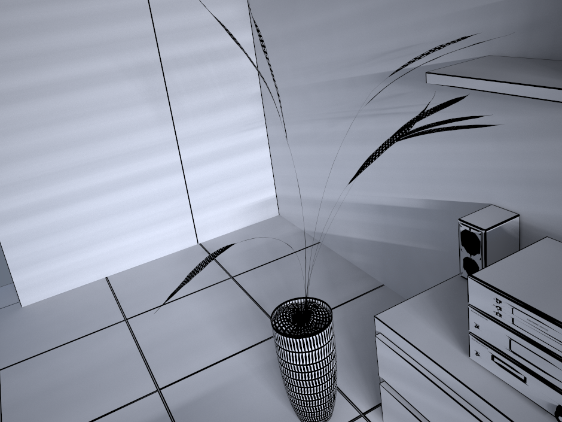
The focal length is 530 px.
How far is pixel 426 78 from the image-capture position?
1599mm

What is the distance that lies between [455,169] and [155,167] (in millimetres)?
1823

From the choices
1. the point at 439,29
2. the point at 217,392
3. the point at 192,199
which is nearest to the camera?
the point at 439,29

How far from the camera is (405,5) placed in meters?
1.96

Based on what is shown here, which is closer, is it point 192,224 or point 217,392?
point 217,392

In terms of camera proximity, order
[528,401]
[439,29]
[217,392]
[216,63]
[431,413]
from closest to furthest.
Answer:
[528,401] < [431,413] < [439,29] < [217,392] < [216,63]

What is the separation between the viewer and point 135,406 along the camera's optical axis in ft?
7.32

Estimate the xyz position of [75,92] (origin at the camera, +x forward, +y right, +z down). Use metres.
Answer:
(2.80, -1.12, -0.64)

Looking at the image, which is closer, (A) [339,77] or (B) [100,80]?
(A) [339,77]

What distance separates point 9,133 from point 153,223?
97 cm

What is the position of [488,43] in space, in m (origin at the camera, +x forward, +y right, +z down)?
(1.69, 0.69, -0.55)

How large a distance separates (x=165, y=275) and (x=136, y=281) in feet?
0.56

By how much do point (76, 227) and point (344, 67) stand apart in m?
1.77

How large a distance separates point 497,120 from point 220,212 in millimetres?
2060

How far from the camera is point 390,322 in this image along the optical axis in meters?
1.77

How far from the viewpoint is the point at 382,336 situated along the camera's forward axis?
1789 mm

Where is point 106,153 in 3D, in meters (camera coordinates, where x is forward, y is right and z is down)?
(2.99, -1.00, -0.33)

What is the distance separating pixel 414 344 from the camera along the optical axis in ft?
5.46

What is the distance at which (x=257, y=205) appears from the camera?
3584 millimetres

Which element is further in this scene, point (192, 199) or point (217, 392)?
point (192, 199)

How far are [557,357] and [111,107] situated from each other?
247 cm

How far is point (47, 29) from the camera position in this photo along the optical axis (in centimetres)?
263

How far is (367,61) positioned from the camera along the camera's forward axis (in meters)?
2.28
